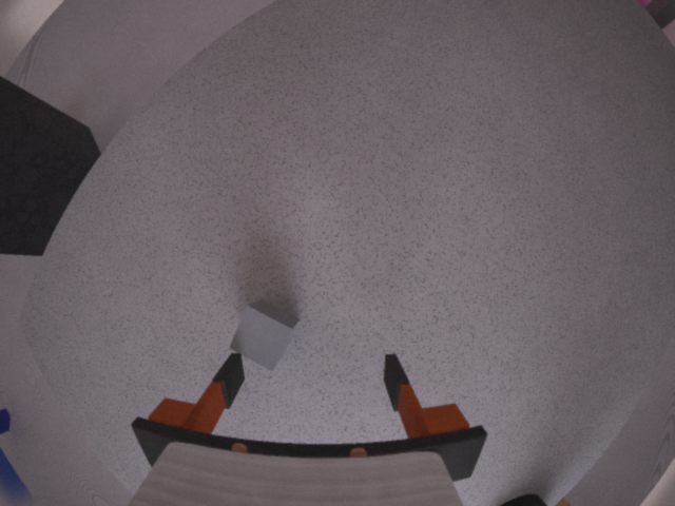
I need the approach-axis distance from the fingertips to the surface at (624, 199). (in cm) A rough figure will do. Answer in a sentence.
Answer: Counting only the direction the gripper points, the surface at (624, 199) is ahead of the jaw tips by 3 cm.
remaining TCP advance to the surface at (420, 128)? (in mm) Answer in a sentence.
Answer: Along where the gripper points, the separation between its tips and the surface at (420, 128) is 45 mm.
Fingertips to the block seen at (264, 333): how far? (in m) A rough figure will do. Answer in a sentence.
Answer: From the fingertips, the distance to the block seen at (264, 333) comes to 0.03 m.
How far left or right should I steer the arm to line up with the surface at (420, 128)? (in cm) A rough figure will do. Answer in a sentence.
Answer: The TCP must translate sideways to align with the surface at (420, 128), by 7 cm right.
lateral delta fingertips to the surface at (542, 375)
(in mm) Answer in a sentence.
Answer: Seen from the wrist camera, the surface at (542, 375) is offset from the fingertips by 169 mm right.
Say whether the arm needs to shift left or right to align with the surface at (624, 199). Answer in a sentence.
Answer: Relative to my fingers, the surface at (624, 199) is on my right.
